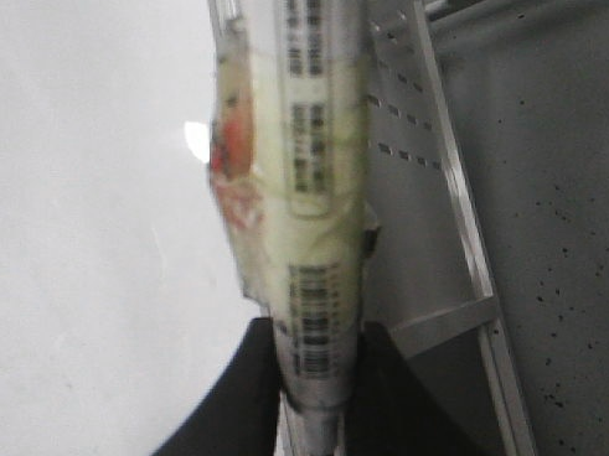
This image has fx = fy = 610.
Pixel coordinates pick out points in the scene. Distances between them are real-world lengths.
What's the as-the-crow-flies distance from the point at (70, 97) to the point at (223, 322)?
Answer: About 9.1 cm.
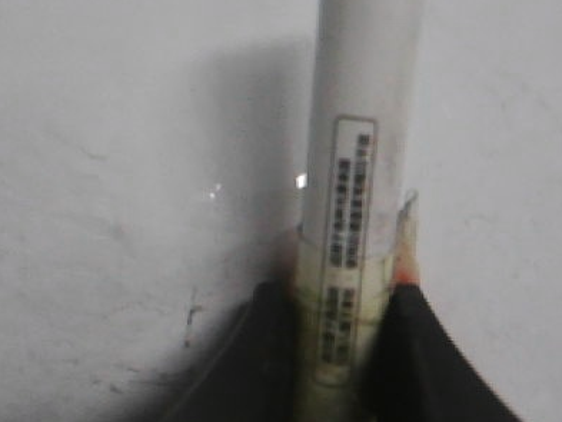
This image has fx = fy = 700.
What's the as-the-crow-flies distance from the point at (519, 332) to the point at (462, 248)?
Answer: About 2.4 cm.
